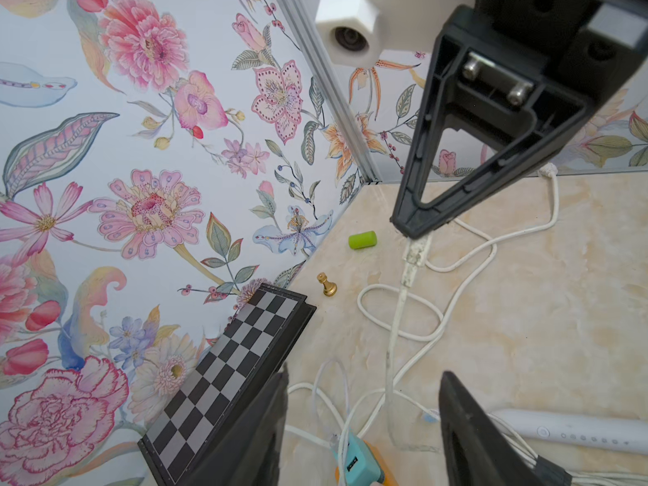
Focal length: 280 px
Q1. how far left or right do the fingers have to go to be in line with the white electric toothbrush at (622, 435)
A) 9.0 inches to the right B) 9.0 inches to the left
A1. A

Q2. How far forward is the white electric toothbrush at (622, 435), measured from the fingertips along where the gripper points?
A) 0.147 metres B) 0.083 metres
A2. B

